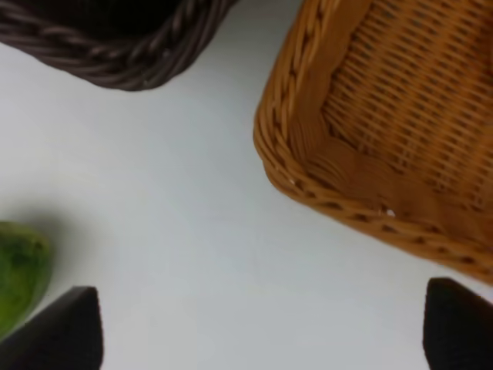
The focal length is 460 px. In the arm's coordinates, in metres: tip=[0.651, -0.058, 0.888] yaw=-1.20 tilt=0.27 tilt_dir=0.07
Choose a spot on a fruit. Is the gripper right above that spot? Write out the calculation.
Fruit: at (26, 252)
Spot straight below the gripper: (230, 205)
Offset right in the picture ≈ -0.109 m
Offset up in the picture ≈ -0.018 m
Picture right, in the arm's axes = (cos(yaw), sin(yaw)) = (cos(-1.20), sin(-1.20)) = (0.362, -0.932)
Picture up, in the arm's axes = (-sin(yaw), cos(yaw)) = (0.932, 0.362)
Move = offset right · picture right + offset up · picture up = -0.109 · (0.362, -0.932) + (-0.018) · (0.932, 0.362) = (-0.056, 0.095) m
New position = tip + move = (0.651, -0.058) + (-0.056, 0.095) = (0.595, 0.037) m
Length of the move = √((-0.056)² + 0.095²) = 0.110 m
Lined up (within 0.02 m)? 0.110 ≥ 0.02, so no
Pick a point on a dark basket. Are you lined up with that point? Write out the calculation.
Dark basket: at (64, 34)
Spot straight below the gripper: (230, 205)
Offset right in the picture ≈ -0.065 m
Offset up in the picture ≈ 0.080 m
Picture right, in the arm's axes = (cos(yaw), sin(yaw)) = (cos(-1.20), sin(-1.20)) = (0.362, -0.932)
Picture up, in the arm's axes = (-sin(yaw), cos(yaw)) = (0.932, 0.362)
Move = offset right · picture right + offset up · picture up = -0.065 · (0.362, -0.932) + 0.080 · (0.932, 0.362) = (0.051, 0.090) m
New position = tip + move = (0.651, -0.058) + (0.051, 0.090) = (0.702, 0.032) m
Length of the move = √(0.051² + 0.090²) = 0.103 m
Lined up (within 0.02 m)? 0.103 ≥ 0.02, so no
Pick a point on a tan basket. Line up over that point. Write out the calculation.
Tan basket: at (373, 123)
Spot straight below the gripper: (230, 205)
Offset right in the picture ≈ 0.081 m
Offset up in the picture ≈ 0.048 m
Picture right, in the arm's axes = (cos(yaw), sin(yaw)) = (cos(-1.20), sin(-1.20)) = (0.362, -0.932)
Picture up, in the arm's axes = (-sin(yaw), cos(yaw)) = (0.932, 0.362)
Move = offset right · picture right + offset up · picture up = 0.081 · (0.362, -0.932) + 0.048 · (0.932, 0.362) = (0.074, -0.058) m
New position = tip + move = (0.651, -0.058) + (0.074, -0.058) = (0.725, -0.116) m
Length of the move = √(0.074² + (-0.058)²) = 0.094 m
Lined up before the move (within 0.02 m)? 0.094 ≥ 0.02, so no
